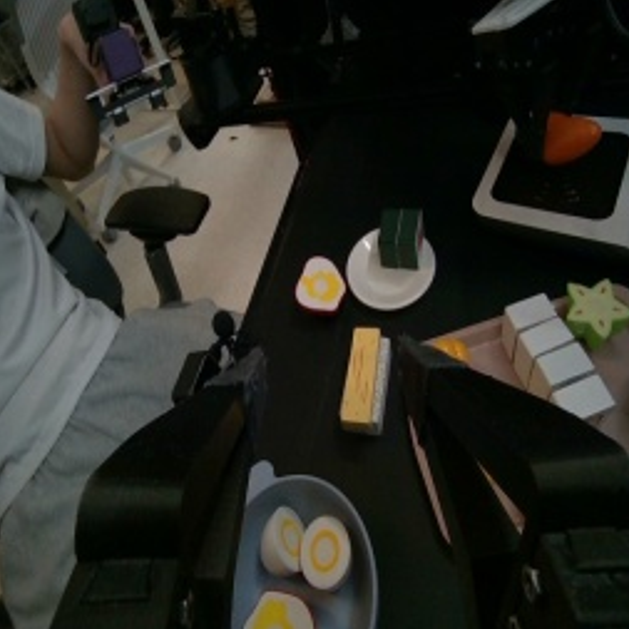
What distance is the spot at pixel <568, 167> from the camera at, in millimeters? 437
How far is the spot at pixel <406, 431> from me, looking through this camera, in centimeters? 36.2
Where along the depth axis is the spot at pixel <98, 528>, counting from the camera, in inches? 2.4
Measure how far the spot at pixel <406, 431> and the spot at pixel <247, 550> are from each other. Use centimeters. 16.0
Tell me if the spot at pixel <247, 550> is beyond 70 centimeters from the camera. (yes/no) No
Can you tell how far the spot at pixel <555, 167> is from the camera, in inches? 17.4
